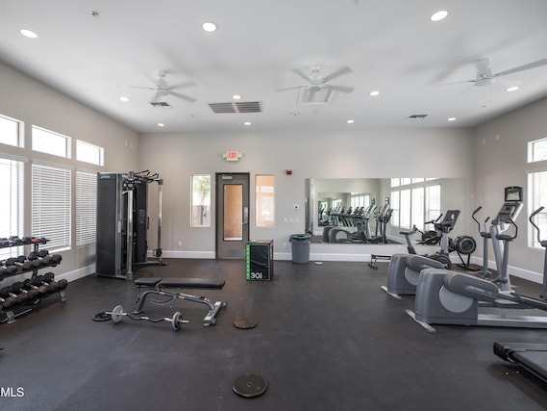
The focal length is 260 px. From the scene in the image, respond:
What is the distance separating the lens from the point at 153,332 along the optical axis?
2.80 metres

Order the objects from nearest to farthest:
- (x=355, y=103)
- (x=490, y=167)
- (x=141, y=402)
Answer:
(x=141, y=402) → (x=355, y=103) → (x=490, y=167)

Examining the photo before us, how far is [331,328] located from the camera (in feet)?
9.82

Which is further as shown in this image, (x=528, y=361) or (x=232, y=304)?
(x=232, y=304)

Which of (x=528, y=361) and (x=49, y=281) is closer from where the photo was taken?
(x=528, y=361)

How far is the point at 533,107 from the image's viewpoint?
5003 mm

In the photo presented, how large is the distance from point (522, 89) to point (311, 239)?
476 centimetres

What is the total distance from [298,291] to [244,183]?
3.38m

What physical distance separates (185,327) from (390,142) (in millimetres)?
6202

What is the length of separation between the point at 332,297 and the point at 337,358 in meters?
1.63

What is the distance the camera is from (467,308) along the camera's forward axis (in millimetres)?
3113

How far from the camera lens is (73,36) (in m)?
2.84

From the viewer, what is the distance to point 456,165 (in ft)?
21.5

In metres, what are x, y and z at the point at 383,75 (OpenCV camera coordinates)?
(1.62, -1.93, 3.89)

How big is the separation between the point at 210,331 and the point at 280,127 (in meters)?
4.91

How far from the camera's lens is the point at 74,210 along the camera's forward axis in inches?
182

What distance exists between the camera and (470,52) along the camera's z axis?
3.34 m

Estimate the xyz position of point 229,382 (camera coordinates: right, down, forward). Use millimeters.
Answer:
(-356, 1401, 2019)

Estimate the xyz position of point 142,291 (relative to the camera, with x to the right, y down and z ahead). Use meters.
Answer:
(-2.17, 1.41, 4.14)

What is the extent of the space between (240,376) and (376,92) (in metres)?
4.56

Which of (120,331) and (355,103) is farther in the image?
(355,103)

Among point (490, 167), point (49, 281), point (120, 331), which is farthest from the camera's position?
point (490, 167)

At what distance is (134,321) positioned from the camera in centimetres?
304
